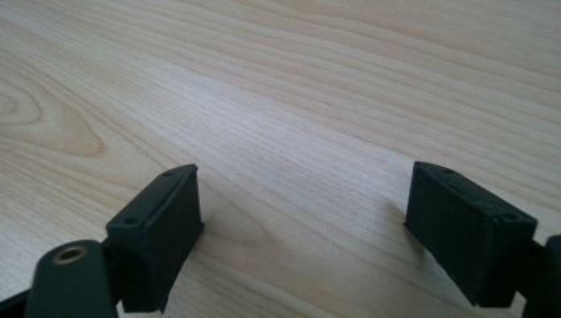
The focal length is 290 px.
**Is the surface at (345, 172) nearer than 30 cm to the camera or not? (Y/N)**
Y

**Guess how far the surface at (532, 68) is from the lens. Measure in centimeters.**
approximately 14.9 cm

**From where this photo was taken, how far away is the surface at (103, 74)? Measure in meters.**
approximately 0.144 m

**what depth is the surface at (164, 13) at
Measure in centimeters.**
approximately 16.6 cm

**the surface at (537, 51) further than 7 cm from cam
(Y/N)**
Y

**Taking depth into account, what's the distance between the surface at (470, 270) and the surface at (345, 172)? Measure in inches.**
approximately 2.4 in

